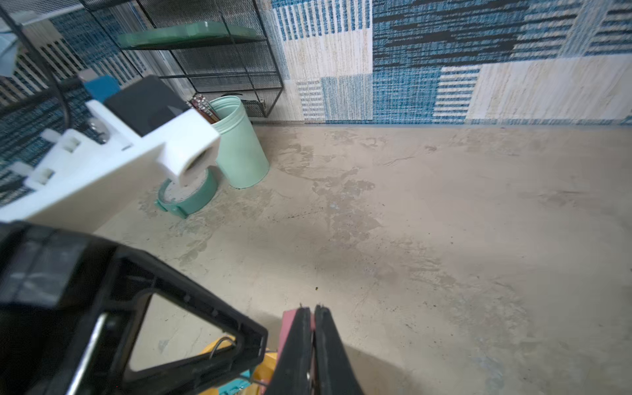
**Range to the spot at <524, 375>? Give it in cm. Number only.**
23.7

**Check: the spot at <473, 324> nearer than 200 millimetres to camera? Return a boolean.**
false

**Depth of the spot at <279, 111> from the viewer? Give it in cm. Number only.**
67.6

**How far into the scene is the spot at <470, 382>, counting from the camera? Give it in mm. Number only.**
242

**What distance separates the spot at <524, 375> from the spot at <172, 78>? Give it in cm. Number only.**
97.3

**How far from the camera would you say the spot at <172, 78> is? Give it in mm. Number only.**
705

